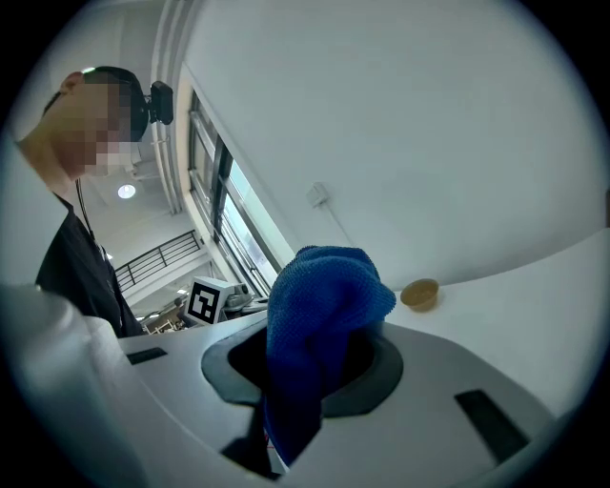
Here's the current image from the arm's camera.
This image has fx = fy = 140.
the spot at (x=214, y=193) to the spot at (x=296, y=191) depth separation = 1.33 m
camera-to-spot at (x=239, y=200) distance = 1.77 m
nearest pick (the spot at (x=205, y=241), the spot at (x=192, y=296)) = the spot at (x=192, y=296)
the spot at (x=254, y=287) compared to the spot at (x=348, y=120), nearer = the spot at (x=348, y=120)
